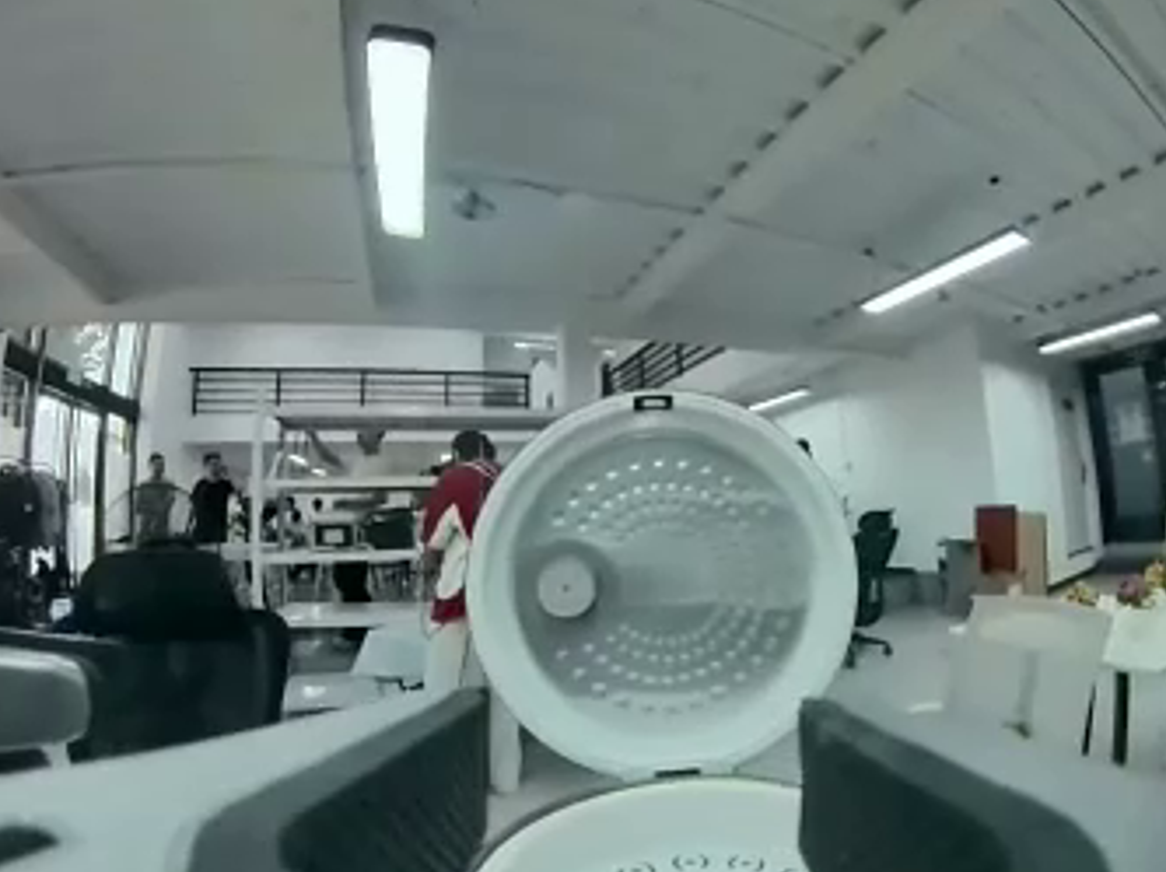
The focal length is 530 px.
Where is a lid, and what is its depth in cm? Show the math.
Position in the image: (663, 562)
Endpoints: (467, 584), (852, 584)
Size in pixels = 852 - 467 = 385 px
Real size ≈ 26.3 cm
Distance = focal length · real size / size in pixels = 530 · 26.3 / 385 = 36.2 cm
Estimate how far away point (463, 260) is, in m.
3.221
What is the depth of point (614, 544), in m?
0.357
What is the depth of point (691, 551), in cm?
35.9
